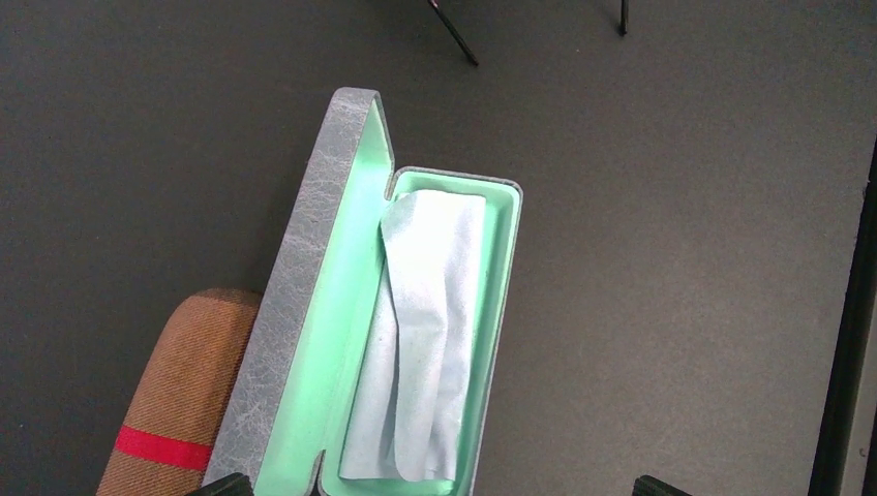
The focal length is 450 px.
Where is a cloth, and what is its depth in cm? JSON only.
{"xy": [410, 402], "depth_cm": 20.1}
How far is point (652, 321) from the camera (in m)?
0.22
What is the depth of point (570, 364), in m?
0.21
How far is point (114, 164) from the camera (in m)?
0.26
